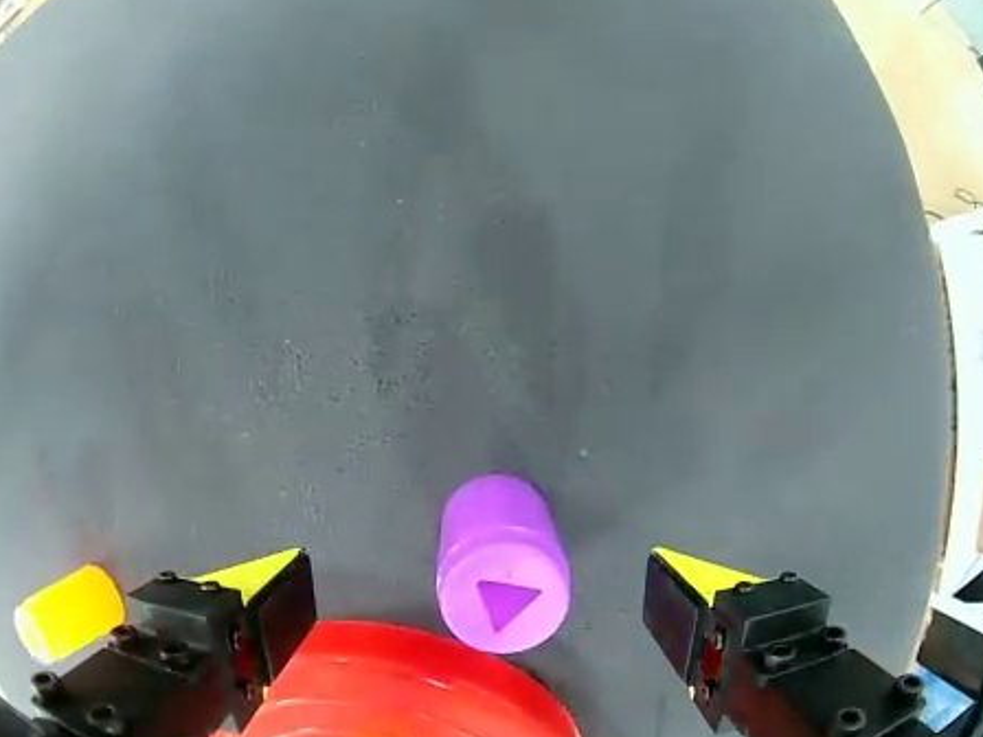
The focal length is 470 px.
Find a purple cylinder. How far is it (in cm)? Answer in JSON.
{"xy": [505, 573], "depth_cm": 9.4}
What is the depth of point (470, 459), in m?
0.145
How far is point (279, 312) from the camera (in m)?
0.143
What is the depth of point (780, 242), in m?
0.143
